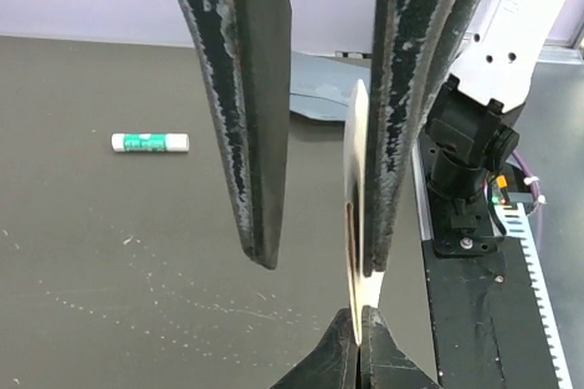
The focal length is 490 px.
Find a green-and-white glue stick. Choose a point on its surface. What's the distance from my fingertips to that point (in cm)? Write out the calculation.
Where the fingertips would meet: pixel (359, 320), depth ≈ 14.9 cm
Green-and-white glue stick: pixel (149, 142), depth ≈ 55.3 cm
Ahead = object depth − fingertip depth = 55.3 − 14.9 = 40.4 cm
Right of the fingertips ≈ -23.8 cm
Down from the fingertips ≈ -15.2 cm
Total distance = √(ahead² + right² + down²) = √(40.4² + (-23.8)² + (-15.2)²) = 49.3 cm
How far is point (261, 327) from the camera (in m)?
0.47
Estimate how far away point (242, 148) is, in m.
0.09
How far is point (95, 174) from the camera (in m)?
0.54
